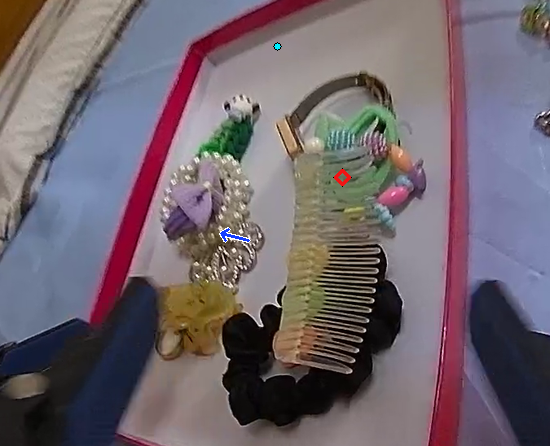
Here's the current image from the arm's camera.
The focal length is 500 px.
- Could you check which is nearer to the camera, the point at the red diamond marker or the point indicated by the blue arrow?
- The point at the red diamond marker is nearer.
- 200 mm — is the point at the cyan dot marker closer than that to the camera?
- No
